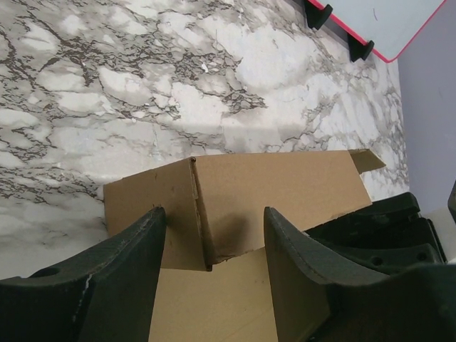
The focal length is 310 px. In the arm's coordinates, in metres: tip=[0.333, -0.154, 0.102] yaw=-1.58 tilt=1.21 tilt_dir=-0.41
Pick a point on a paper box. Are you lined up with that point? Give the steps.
Paper box: at (266, 186)
Going straight down, the gripper lands at: (213, 213)
Error right in the image ~ 0.033 m
Error up in the image ~ 0.015 m
Image right, in the arm's axes = (cos(yaw), sin(yaw)) = (cos(-1.58), sin(-1.58)) = (-0.009, -1.000)
Image up, in the arm's axes = (-sin(yaw), cos(yaw)) = (1.000, -0.009)
Move = error right * image right + error up * image up = 0.033 * (-0.009, -1.000) + 0.015 * (1.000, -0.009) = (0.015, -0.033) m
New position = tip + move = (0.333, -0.154) + (0.015, -0.033) = (0.348, -0.187) m
Distance to move = sqrt(0.015**2 + (-0.033)**2) = 0.036 m
Lined up (within 0.02 m)? 0.036 >= 0.02, so no
